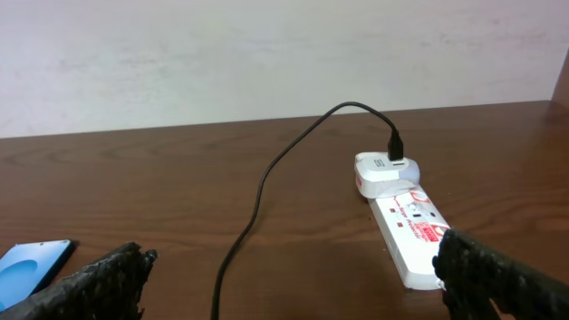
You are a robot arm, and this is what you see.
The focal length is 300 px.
When you look at this picture and think about how far things are from the camera, which would you say is nearer, the spot at (61,222) or the socket near (411,232)? Answer: the socket near (411,232)
I'd like the distance from the camera to the spot at (258,93). Answer: ~23.8 inches
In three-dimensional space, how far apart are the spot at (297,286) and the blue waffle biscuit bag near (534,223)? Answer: I can't spot any blue waffle biscuit bag.
